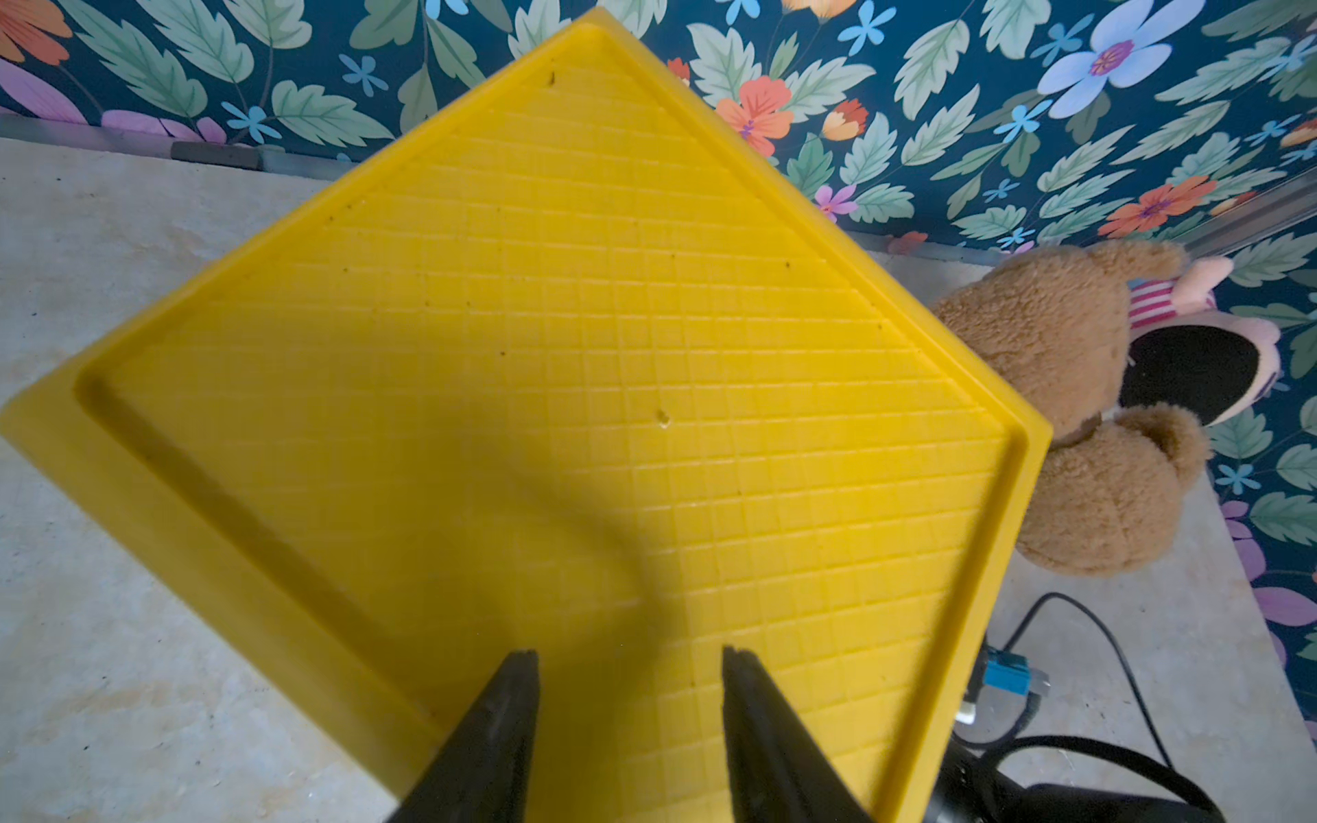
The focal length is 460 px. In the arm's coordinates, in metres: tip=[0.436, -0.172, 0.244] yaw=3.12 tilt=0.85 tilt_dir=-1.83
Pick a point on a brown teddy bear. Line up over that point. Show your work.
Brown teddy bear: at (1040, 318)
Spot straight below the gripper: (628, 669)
Gap right in the picture ≈ 0.316 m
Gap up in the picture ≈ 0.184 m
Picture right, in the arm's axes = (cos(yaw), sin(yaw)) = (cos(3.12), sin(3.12)) = (-1.000, 0.022)
Picture up, in the arm's axes = (-sin(yaw), cos(yaw)) = (-0.022, -1.000)
Move = gap right * picture right + gap up * picture up = 0.316 * (-1.000, 0.022) + 0.184 * (-0.022, -1.000) = (-0.320, -0.177) m
New position = tip + move = (0.436, -0.172) + (-0.320, -0.177) = (0.116, -0.349) m
Distance to move = sqrt((-0.320)^2 + (-0.177)^2) = 0.366 m
Already lined up (within 0.02 m)? 0.366 >= 0.02, so no
